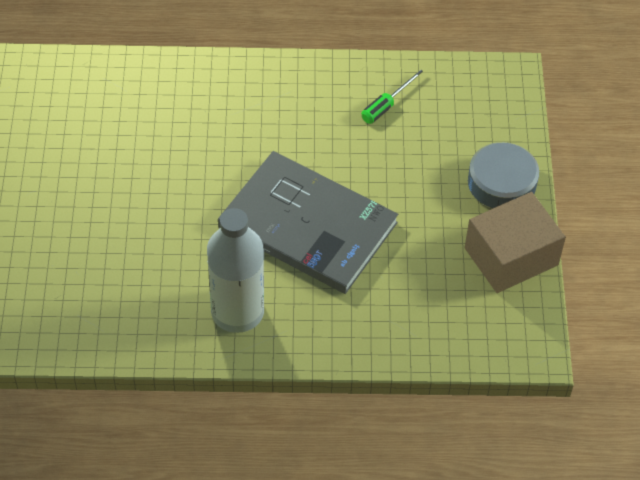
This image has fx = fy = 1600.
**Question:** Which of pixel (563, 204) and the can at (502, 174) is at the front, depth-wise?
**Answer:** the can at (502, 174)

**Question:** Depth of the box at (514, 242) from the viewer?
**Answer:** about 1.85 m

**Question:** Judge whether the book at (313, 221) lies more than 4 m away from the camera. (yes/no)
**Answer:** no

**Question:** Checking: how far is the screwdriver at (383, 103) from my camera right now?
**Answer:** about 2.02 m

